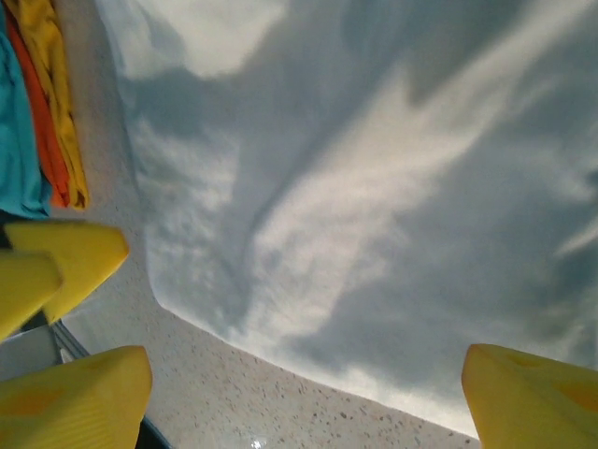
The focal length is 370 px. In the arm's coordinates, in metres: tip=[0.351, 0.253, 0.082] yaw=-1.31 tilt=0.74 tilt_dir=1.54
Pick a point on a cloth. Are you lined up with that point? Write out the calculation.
Cloth: at (35, 18)
Spot straight below the gripper: (420, 280)
Offset right in the image ≈ -0.326 m
Offset up in the image ≈ 0.149 m
Image right, in the arm's axes = (cos(yaw), sin(yaw)) = (cos(-1.31), sin(-1.31)) = (0.258, -0.966)
Image up, in the arm's axes = (-sin(yaw), cos(yaw)) = (0.966, 0.258)
Move = offset right × image right + offset up × image up = -0.326 × (0.258, -0.966) + 0.149 × (0.966, 0.258) = (0.060, 0.353) m
Goal = tip + move = (0.351, 0.253) + (0.060, 0.353) = (0.411, 0.606) m
Distance to move = √(0.060² + 0.353²) = 0.358 m
Lined up (within 0.02 m)? 0.358 ≥ 0.02, so no
